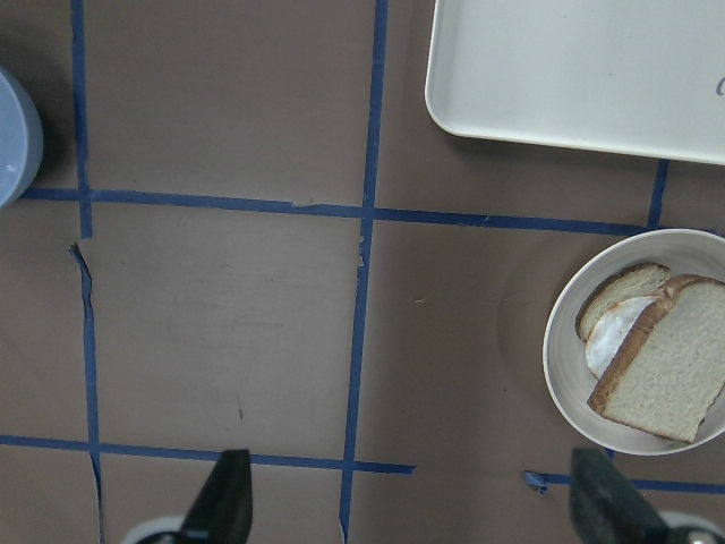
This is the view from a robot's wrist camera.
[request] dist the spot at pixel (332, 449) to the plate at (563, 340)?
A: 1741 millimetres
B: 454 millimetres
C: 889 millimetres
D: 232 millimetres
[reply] D
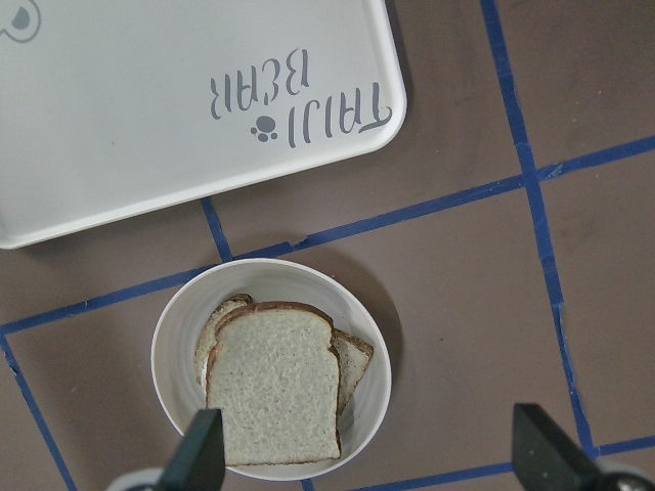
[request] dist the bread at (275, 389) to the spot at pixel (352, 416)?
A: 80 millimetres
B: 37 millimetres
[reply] A
